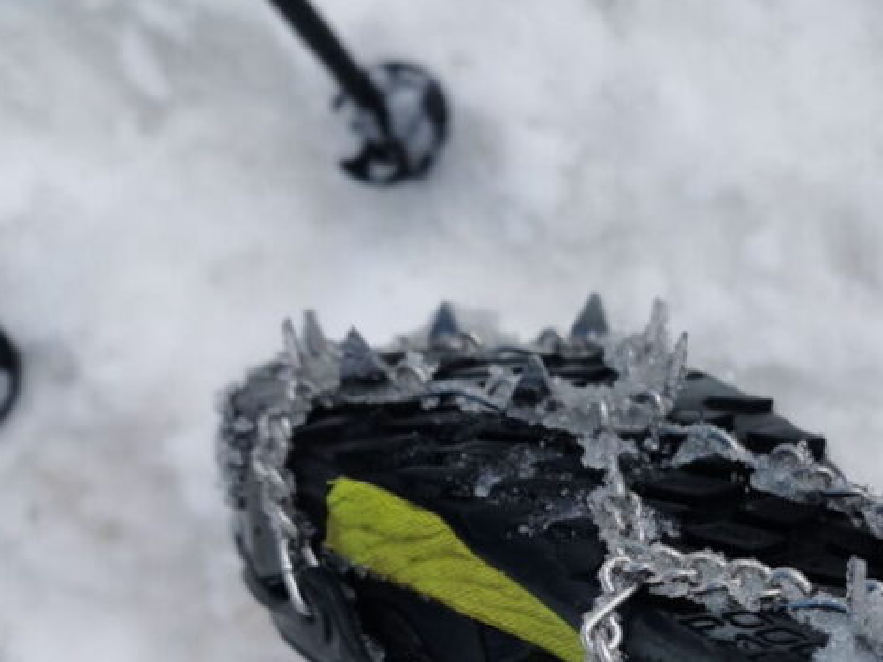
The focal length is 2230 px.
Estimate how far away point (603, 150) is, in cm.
87.2
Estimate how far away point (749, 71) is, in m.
0.878
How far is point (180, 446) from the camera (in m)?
0.856
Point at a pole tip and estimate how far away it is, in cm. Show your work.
Location: (399, 126)
Edges: (375, 184), (423, 68)
Size in the image = √((423 − 375)² + (184 − 68)²) = 126 px
Actual size ≈ 4.8 cm
Distance from the camera = focal length × actual size ÷ size in the image = 2230 × 4.8 ÷ 126 = 85.0 cm
